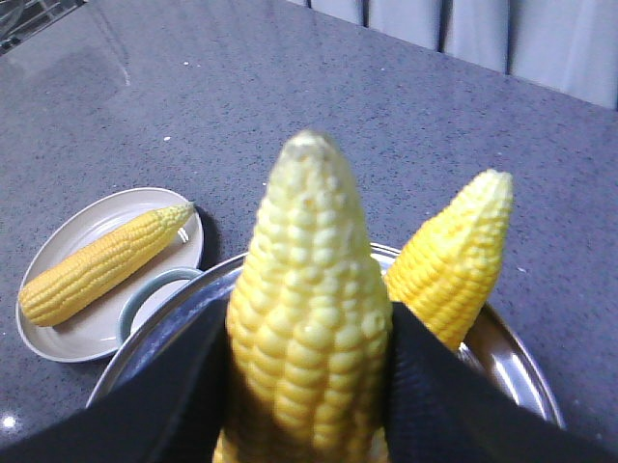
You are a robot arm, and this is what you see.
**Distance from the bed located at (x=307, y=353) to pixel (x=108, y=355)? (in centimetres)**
Can't see any bed.

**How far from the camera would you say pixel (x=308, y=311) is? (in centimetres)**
8.8

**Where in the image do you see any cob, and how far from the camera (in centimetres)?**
(x=309, y=288), 8.8 centimetres

